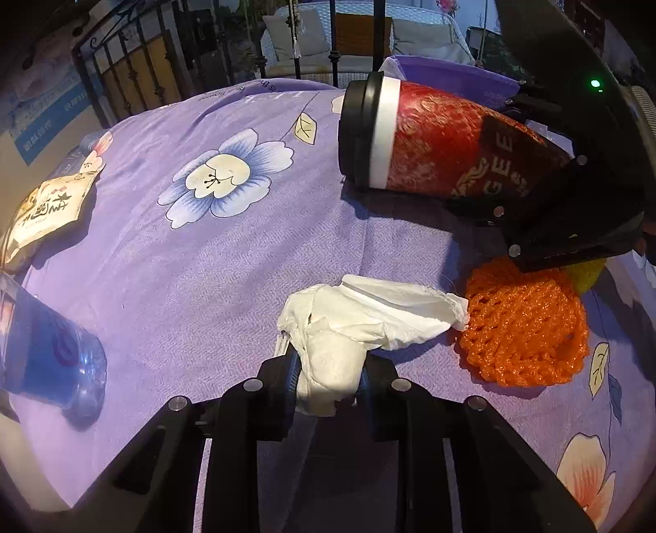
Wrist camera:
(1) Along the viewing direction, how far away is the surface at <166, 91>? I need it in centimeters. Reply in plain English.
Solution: Measured from the camera, the surface at <166, 91> is 58.4 centimeters away.
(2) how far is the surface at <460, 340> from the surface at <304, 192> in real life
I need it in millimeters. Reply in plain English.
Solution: Taking depth into account, the surface at <304, 192> and the surface at <460, 340> are 150 millimeters apart.
